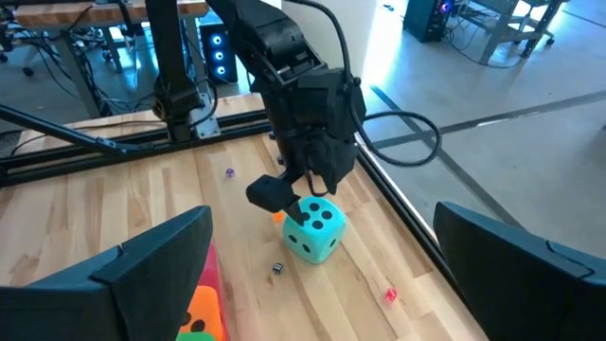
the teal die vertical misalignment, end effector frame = 212 millimetres down.
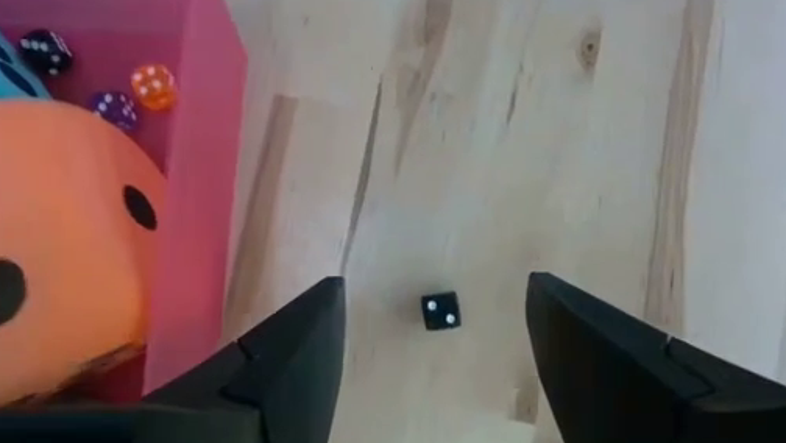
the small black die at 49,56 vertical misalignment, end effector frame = 45 millimetres up.
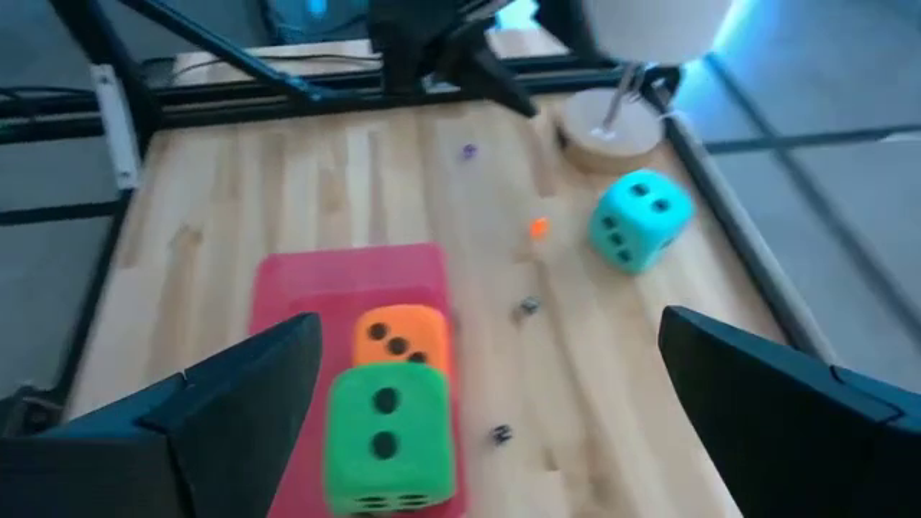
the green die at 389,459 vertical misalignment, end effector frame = 153 millimetres down.
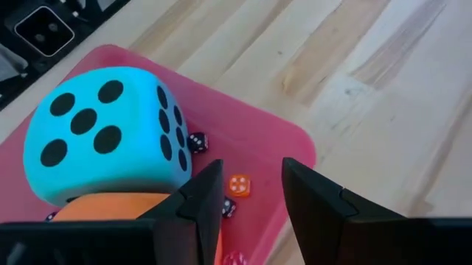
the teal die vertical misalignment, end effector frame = 4 millimetres up.
